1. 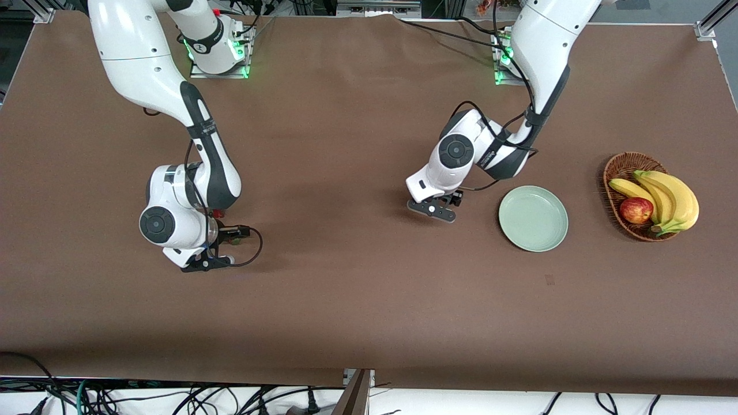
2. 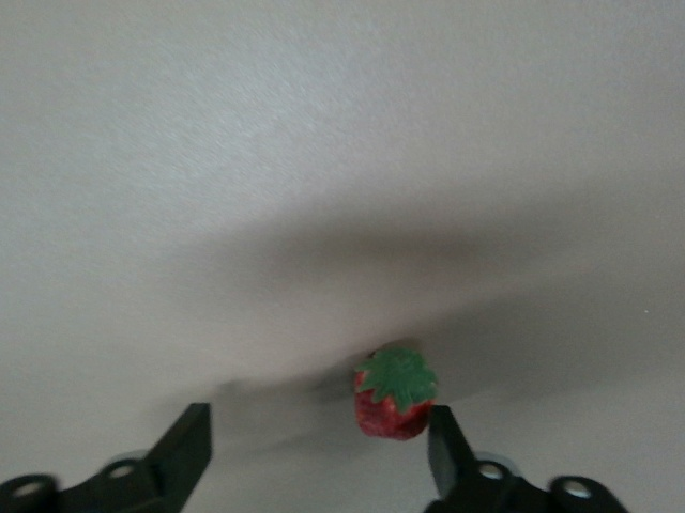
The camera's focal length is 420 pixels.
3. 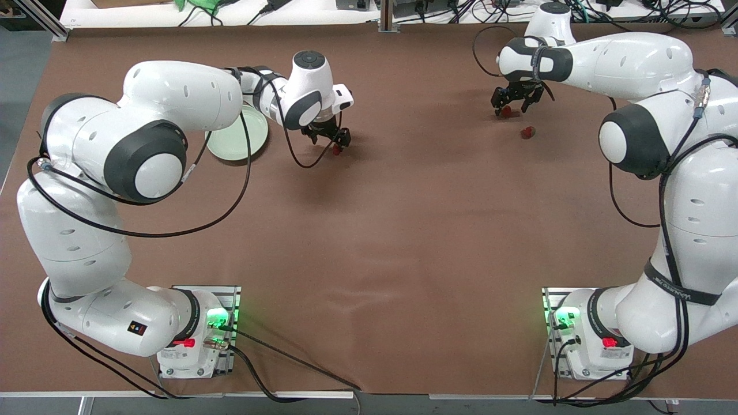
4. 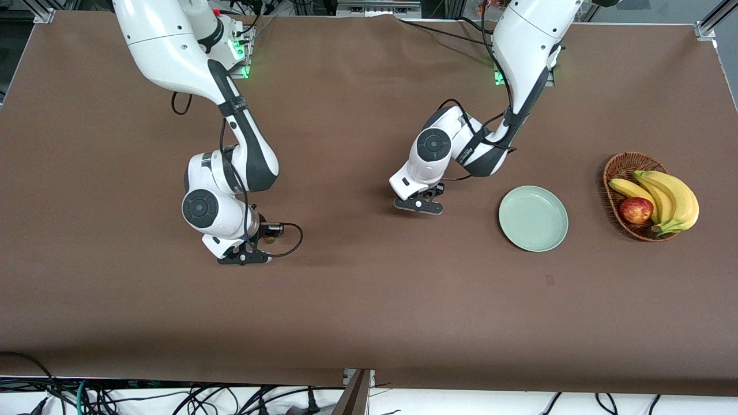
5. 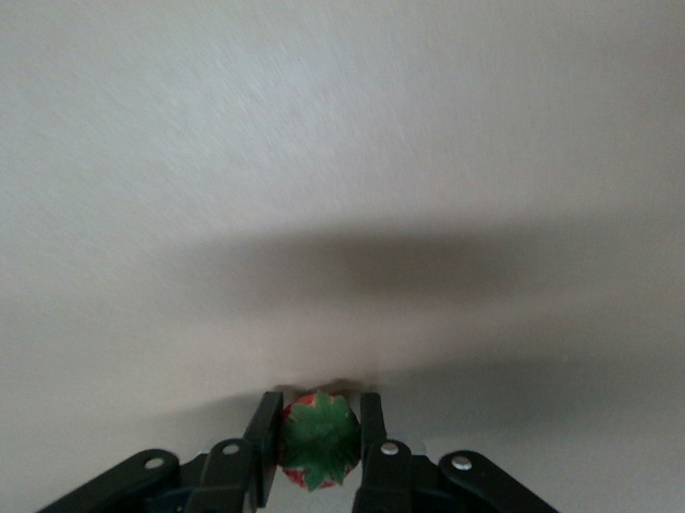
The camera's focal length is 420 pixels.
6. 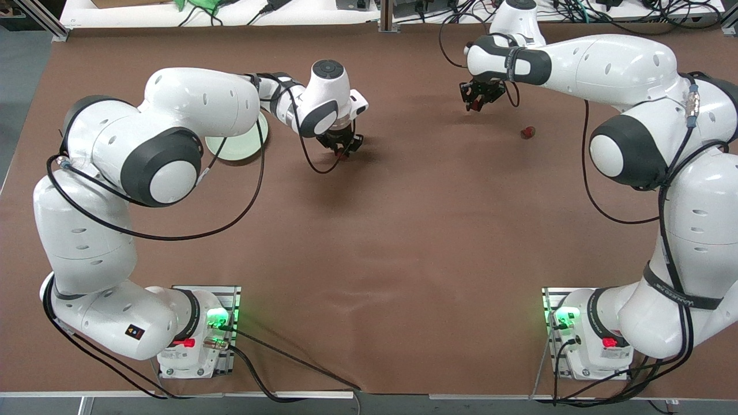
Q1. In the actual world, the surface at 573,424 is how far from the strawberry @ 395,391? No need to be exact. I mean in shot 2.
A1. approximately 0.09 meters

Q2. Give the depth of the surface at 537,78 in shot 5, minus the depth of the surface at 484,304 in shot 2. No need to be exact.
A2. -0.02 meters

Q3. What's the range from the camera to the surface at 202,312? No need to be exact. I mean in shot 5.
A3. approximately 0.15 meters

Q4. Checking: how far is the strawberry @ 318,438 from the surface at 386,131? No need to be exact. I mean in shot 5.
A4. approximately 0.11 meters

